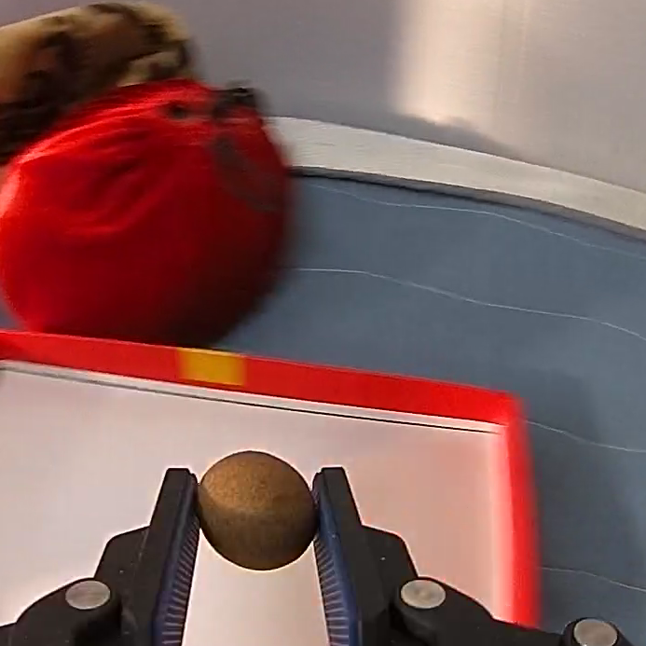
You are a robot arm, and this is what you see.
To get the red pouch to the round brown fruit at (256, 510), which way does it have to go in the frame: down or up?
down
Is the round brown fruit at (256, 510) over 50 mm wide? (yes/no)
no
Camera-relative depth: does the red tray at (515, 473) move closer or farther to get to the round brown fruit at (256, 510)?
closer
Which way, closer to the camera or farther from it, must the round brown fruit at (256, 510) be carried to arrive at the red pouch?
farther
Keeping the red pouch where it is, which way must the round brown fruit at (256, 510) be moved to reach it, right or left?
left
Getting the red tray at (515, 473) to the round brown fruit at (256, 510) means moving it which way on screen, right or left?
left
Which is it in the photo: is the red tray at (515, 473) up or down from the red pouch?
down
